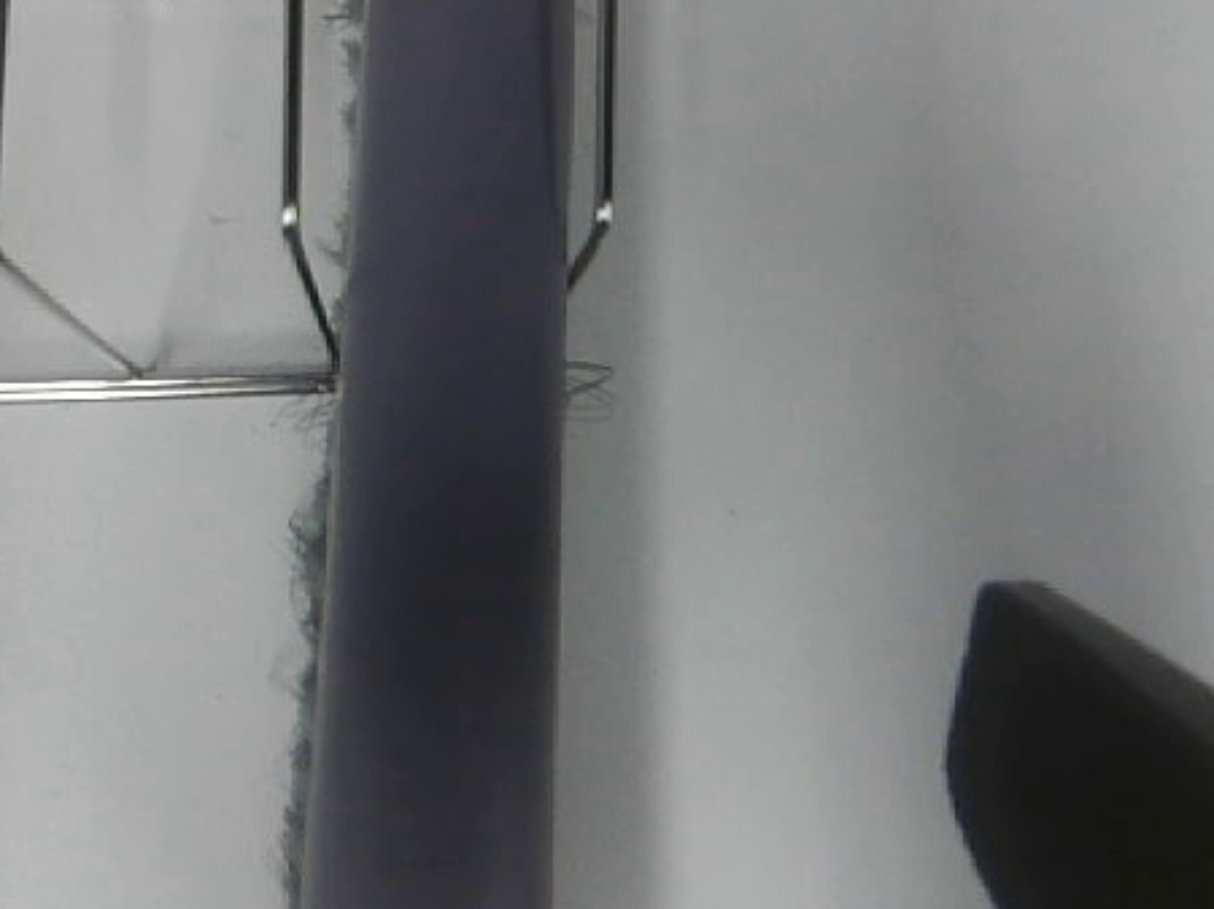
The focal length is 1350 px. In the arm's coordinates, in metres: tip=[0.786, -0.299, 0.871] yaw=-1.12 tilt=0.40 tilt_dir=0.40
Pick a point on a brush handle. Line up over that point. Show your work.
Brush handle: pixel (446, 411)
Spot straight below the gripper: (443, 601)
Gap right in the image ≈ 0.000 m
Gap up in the image ≈ 0.023 m
Image right, in the arm's axes = (cos(yaw), sin(yaw)) = (cos(-1.12), sin(-1.12)) = (0.436, -0.900)
Image up, in the arm's axes = (-sin(yaw), cos(yaw)) = (0.900, 0.436)
Move = gap right × image right + gap up × image up = 0.000 × (0.436, -0.900) + 0.023 × (0.900, 0.436) = (0.021, 0.010) m
Target = tip + move = (0.786, -0.299) + (0.021, 0.010) = (0.807, -0.289) m
Length of the move = √(0.021² + 0.010²) = 0.023 m
Lined up before moving (within 0.02 m)? 0.023 ≥ 0.02, so no
